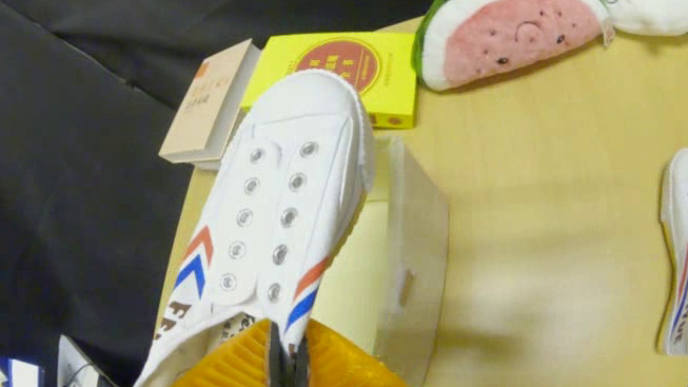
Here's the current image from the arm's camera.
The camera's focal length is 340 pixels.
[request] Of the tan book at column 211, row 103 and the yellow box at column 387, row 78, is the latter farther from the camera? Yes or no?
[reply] no
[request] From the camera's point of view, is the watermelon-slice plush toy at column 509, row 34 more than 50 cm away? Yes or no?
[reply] no
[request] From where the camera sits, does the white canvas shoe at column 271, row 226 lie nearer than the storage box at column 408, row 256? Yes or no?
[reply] yes
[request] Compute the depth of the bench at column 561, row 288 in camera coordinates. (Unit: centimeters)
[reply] approx. 27.9 cm
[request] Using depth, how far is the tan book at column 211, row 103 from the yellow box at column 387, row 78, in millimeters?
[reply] approx. 308 mm
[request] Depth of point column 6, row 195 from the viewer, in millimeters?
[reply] approx. 569 mm
